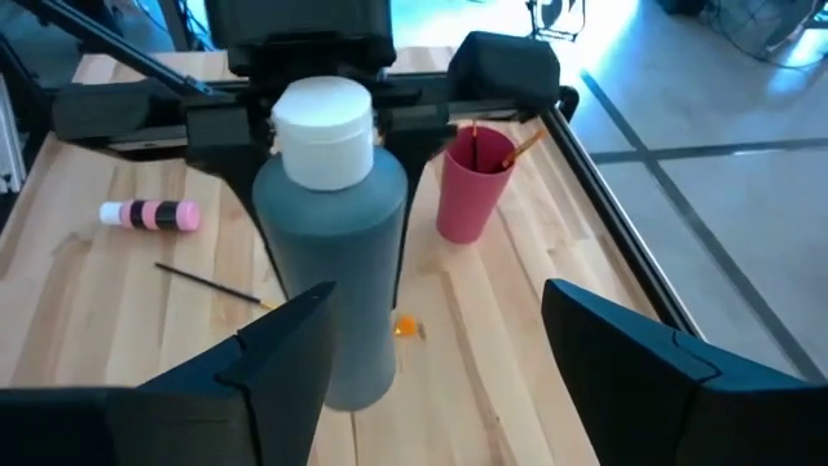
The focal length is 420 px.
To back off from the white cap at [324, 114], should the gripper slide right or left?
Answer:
right
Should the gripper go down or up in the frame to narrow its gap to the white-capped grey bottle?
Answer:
up
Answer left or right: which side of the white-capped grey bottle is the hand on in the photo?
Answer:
right
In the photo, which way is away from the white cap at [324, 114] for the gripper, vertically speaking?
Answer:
down
